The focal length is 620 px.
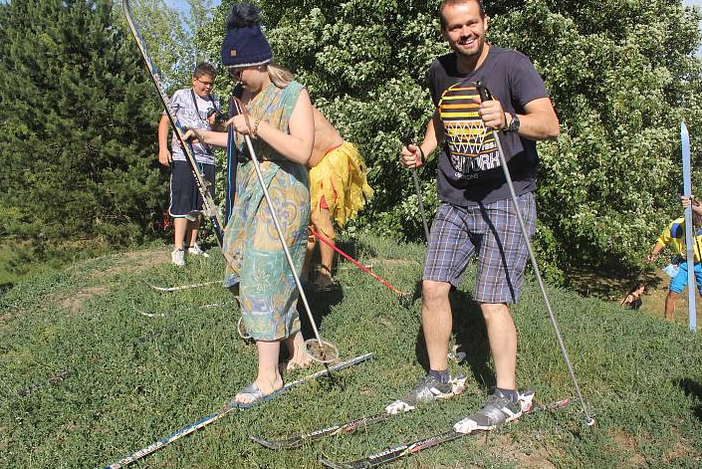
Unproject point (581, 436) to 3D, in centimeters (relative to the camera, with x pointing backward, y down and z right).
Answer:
(-353, 116, 132)

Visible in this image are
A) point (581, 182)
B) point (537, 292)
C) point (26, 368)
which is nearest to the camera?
point (26, 368)

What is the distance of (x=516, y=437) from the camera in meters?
3.51

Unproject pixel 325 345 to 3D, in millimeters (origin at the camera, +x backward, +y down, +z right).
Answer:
(-4361, 779, -182)

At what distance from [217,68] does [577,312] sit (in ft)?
34.6

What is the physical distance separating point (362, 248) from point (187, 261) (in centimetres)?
227

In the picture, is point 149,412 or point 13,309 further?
point 13,309

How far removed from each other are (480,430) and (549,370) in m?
1.06

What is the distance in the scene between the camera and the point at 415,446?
3.35 metres

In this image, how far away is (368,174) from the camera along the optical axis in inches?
435

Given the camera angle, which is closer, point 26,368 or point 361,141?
point 26,368

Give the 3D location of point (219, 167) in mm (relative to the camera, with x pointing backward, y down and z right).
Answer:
(-13589, -1462, -2877)

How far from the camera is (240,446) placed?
3.42m

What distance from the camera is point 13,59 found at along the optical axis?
11.2 m

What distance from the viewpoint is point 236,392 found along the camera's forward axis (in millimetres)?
4070

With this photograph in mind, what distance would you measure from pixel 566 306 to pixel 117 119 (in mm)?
8545

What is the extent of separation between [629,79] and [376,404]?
921 centimetres

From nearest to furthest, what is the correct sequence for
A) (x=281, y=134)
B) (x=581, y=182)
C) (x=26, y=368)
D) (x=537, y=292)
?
1. (x=281, y=134)
2. (x=26, y=368)
3. (x=537, y=292)
4. (x=581, y=182)

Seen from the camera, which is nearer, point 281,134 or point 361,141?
point 281,134

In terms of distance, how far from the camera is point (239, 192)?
394cm

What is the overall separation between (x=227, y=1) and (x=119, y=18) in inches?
95.9

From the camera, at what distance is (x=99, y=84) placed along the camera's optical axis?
36.3 ft

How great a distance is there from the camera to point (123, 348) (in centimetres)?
477
